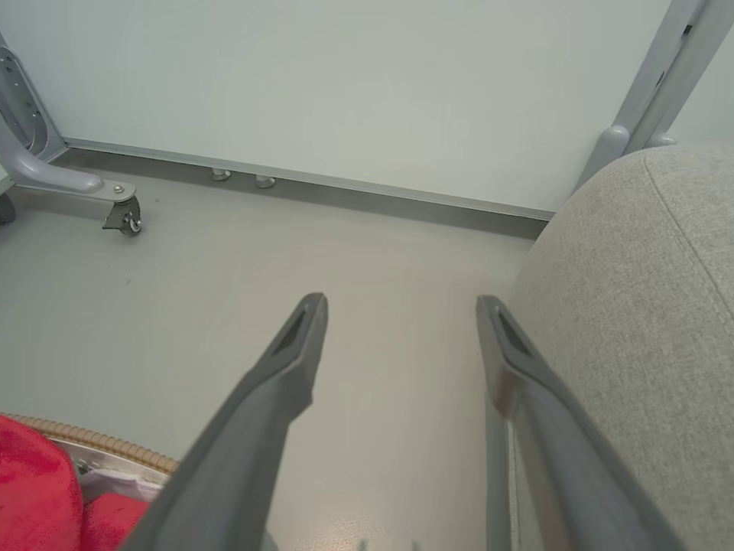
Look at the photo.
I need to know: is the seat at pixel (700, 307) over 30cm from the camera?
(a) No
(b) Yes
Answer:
a
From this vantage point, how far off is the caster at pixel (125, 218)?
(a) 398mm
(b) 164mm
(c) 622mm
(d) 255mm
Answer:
c
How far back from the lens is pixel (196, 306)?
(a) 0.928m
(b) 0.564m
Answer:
b
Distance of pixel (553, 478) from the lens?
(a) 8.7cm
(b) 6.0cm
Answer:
b
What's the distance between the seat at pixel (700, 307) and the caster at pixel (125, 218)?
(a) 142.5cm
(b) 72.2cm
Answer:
b
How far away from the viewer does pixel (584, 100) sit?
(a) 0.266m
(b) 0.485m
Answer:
b
